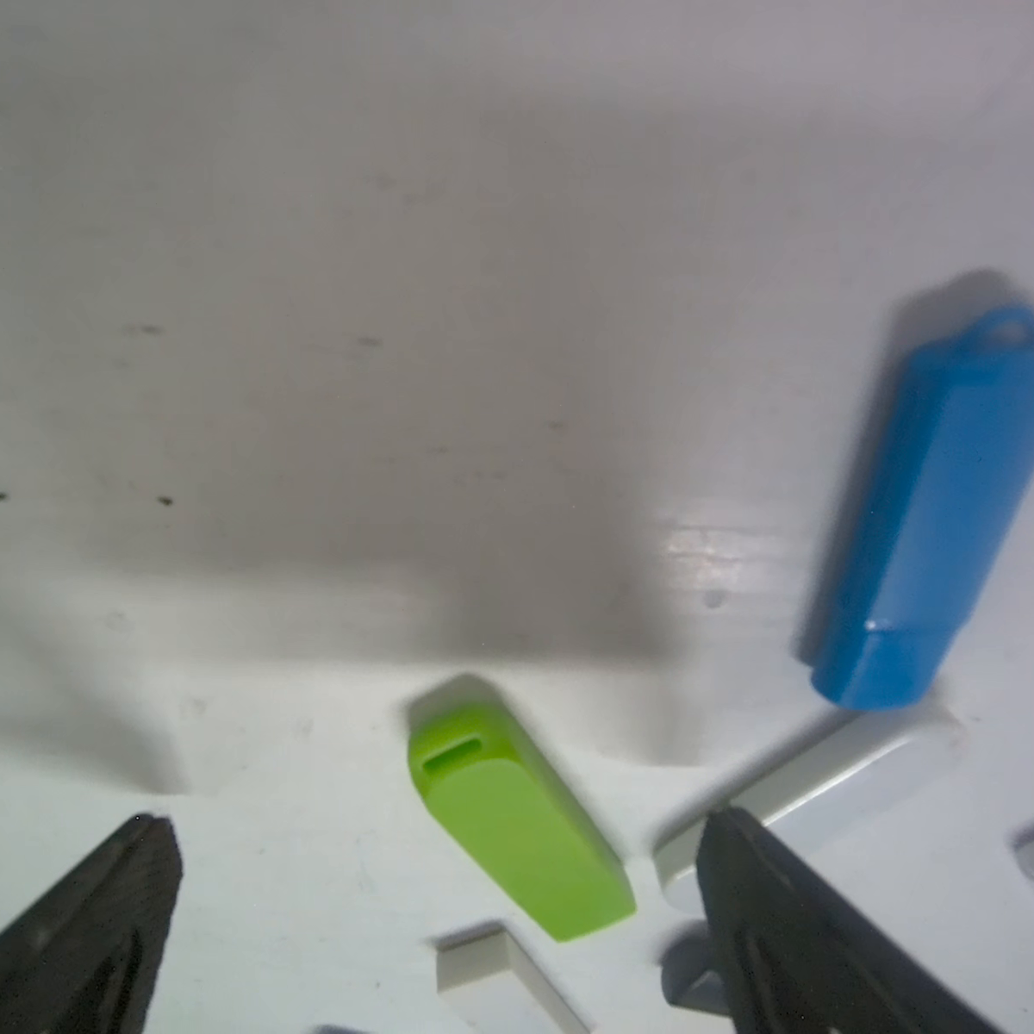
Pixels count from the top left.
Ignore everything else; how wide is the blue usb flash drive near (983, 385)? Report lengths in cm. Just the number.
1.8
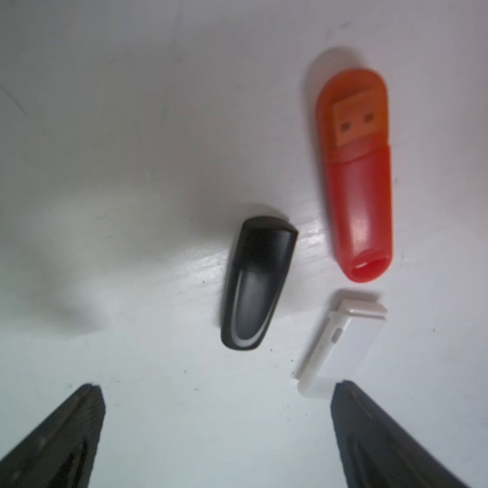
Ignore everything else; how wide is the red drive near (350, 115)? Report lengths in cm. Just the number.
1.8
